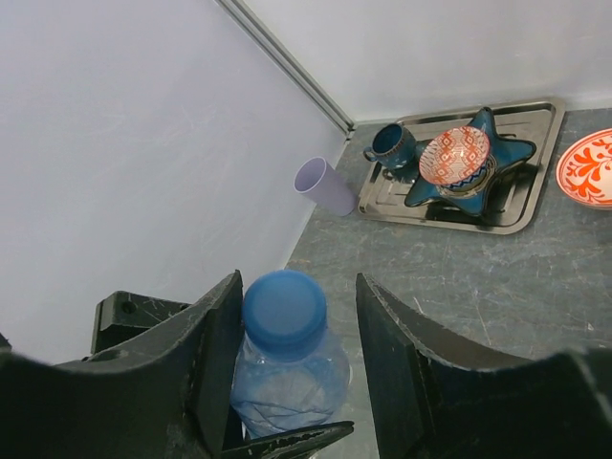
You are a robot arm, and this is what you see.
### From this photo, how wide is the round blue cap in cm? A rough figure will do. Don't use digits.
three centimetres

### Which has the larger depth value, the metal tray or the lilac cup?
the lilac cup

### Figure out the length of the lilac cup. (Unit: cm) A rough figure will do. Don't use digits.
fourteen centimetres

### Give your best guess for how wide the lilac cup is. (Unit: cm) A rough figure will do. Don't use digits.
eight centimetres

